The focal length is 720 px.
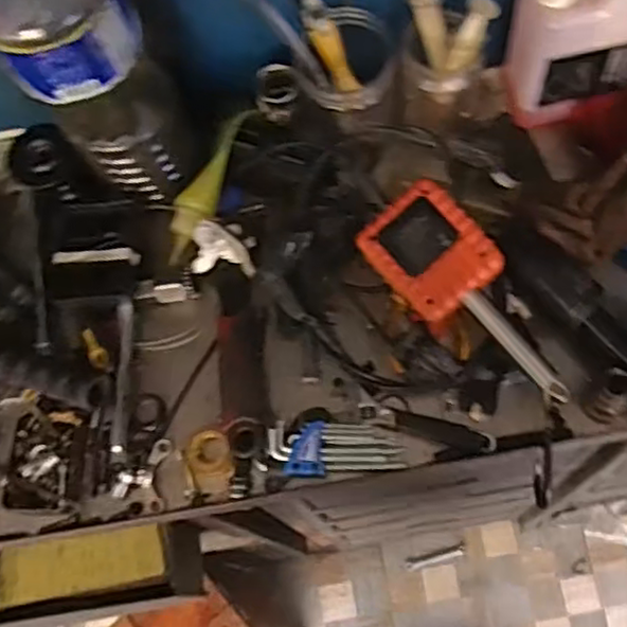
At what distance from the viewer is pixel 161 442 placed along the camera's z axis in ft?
2.139

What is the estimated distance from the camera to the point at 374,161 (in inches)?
29.61

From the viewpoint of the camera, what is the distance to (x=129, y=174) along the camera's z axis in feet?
2.353

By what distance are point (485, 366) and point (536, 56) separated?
280 millimetres

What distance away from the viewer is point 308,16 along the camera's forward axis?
0.653 metres

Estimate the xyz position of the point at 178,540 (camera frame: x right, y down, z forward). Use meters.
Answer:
(-0.151, 0.258, 0.825)

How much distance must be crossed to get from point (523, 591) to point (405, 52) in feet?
3.665

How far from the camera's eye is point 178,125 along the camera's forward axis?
27.43 inches

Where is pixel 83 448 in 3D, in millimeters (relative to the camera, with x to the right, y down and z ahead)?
(-202, 120, 659)

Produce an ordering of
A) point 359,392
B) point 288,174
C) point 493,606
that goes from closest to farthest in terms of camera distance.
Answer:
point 359,392
point 288,174
point 493,606

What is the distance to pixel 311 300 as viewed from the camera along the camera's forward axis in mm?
688

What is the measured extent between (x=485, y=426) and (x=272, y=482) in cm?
19.5

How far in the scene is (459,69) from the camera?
24.99 inches

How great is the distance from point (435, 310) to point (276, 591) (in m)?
1.013

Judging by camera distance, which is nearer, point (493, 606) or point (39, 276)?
point (39, 276)

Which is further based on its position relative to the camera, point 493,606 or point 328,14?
point 493,606

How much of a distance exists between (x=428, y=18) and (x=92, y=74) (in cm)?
28.4

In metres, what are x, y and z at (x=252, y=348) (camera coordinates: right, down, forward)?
(-0.054, 0.033, 0.667)

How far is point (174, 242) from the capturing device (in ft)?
2.316

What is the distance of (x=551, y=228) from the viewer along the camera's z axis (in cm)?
62.8

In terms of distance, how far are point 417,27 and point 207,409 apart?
39.3 cm

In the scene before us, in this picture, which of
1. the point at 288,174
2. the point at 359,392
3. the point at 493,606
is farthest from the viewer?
the point at 493,606

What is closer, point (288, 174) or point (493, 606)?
point (288, 174)
